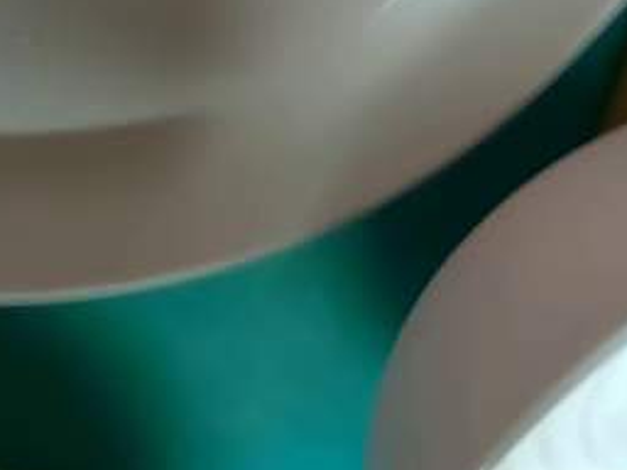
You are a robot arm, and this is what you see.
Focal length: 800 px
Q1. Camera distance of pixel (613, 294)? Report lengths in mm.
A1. 67

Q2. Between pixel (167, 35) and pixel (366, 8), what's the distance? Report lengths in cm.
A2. 2.7

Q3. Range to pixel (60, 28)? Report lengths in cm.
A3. 11.0

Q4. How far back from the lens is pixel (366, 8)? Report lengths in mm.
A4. 111

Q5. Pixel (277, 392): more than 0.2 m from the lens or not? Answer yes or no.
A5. No

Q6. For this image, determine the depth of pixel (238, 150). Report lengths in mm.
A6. 113

